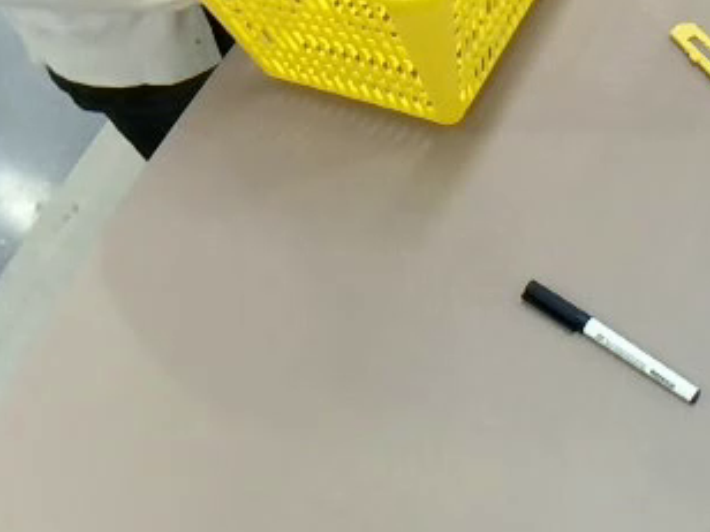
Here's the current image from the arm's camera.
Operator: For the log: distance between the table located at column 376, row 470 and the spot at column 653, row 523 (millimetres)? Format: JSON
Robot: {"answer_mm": 181}
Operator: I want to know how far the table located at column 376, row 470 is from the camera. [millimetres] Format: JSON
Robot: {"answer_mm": 532}
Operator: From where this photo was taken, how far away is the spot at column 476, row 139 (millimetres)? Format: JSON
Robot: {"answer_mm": 633}
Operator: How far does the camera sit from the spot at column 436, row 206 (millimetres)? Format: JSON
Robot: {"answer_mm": 614}
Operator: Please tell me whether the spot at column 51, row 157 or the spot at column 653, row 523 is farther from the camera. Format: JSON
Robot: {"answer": "spot at column 51, row 157"}
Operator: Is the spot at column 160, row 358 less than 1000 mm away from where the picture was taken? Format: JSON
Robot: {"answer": true}
